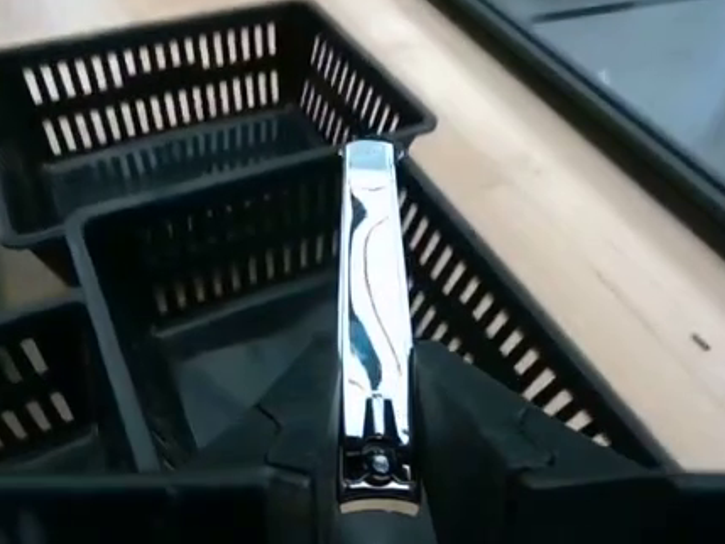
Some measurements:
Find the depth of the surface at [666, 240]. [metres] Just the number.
0.267
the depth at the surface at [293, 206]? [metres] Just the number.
0.185
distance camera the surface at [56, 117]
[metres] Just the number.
0.234
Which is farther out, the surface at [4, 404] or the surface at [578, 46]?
surface at [578, 46]
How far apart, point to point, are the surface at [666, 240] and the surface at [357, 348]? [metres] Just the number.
0.225
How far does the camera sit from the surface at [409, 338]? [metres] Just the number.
0.099
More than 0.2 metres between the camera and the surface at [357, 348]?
no
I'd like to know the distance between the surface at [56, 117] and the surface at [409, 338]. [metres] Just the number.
0.215
